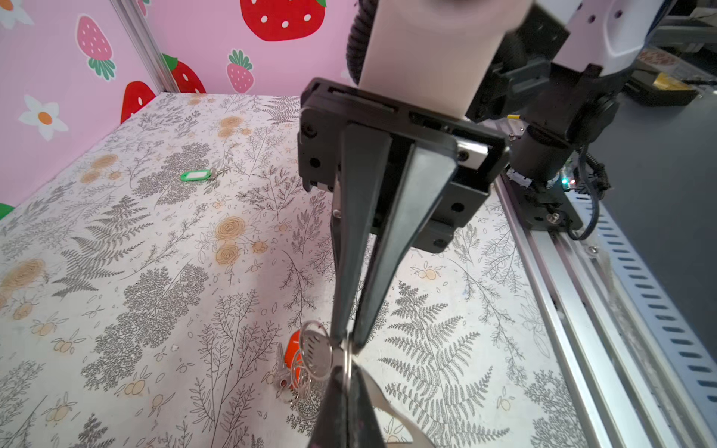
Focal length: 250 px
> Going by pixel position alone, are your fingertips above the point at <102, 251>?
No.
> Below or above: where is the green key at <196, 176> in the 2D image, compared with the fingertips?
In the 2D image, the green key at <196, 176> is above the fingertips.
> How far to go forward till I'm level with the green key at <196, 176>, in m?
0.341 m forward.
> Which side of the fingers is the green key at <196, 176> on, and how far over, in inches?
Roughly 9.4 in left for the green key at <196, 176>.
